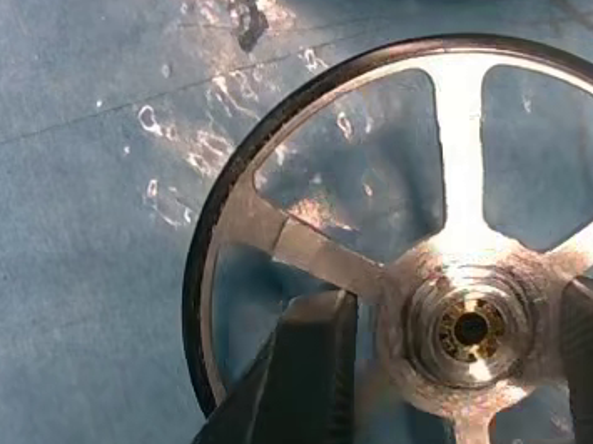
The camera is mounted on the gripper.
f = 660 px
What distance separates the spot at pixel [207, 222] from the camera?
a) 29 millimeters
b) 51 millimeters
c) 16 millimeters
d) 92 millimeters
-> d)
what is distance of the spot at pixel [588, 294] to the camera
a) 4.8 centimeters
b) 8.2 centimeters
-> b)
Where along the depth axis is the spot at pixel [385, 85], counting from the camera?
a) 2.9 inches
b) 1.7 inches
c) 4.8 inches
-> c)
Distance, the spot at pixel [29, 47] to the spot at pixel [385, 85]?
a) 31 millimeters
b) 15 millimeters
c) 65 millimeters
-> c)
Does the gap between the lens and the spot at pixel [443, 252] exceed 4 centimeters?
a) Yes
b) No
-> a)
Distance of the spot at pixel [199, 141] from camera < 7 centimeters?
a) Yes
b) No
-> b)
